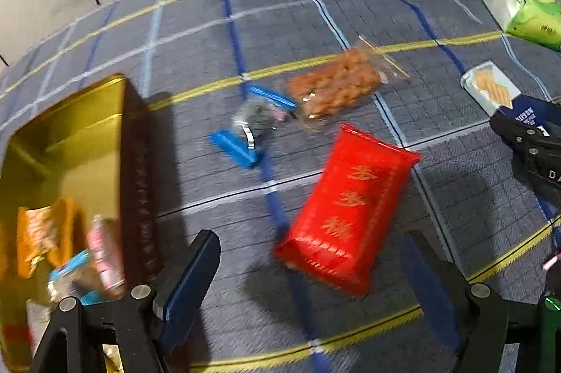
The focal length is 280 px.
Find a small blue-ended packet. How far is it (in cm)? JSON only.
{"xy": [266, 109], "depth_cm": 20.2}
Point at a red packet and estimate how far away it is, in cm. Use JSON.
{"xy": [338, 232], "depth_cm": 16.2}
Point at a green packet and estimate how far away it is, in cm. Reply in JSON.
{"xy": [526, 12], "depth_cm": 25.0}
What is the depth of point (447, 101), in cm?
22.6
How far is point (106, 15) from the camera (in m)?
0.339
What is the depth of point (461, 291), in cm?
7.0
